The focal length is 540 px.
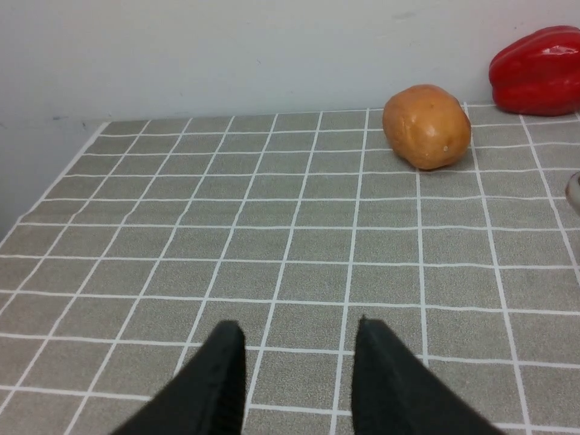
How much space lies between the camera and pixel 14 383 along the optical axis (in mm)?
321

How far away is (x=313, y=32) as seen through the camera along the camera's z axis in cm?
53.5

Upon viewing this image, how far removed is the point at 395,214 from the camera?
41.5 centimetres

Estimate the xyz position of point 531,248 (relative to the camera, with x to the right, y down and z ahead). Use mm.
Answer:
(162, 20, 367)

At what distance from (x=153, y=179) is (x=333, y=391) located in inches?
11.29

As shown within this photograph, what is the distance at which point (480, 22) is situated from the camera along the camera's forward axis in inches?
20.09

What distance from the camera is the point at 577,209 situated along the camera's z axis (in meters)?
0.287

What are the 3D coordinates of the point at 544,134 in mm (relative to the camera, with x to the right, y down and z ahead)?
(223, -73, 483)

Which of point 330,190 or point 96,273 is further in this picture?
point 330,190

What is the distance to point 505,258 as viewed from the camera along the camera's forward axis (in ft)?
1.189

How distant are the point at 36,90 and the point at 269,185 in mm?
325

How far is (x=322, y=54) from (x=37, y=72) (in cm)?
31.3

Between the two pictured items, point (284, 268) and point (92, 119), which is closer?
point (284, 268)

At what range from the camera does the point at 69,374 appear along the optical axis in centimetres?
32.3

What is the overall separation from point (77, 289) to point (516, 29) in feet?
1.450

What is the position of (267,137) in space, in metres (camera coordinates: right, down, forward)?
(-0.022, -0.079, 0.540)

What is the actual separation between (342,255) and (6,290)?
0.798 feet

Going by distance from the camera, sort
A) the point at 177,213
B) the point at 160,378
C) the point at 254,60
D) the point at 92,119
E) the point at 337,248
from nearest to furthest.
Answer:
the point at 160,378 < the point at 337,248 < the point at 177,213 < the point at 254,60 < the point at 92,119

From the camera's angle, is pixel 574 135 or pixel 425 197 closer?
pixel 425 197

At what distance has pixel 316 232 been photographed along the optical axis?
0.408 meters

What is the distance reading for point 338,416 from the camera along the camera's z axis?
0.278 metres

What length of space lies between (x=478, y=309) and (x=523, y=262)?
55 mm

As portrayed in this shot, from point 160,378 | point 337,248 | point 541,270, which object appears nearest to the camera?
point 160,378
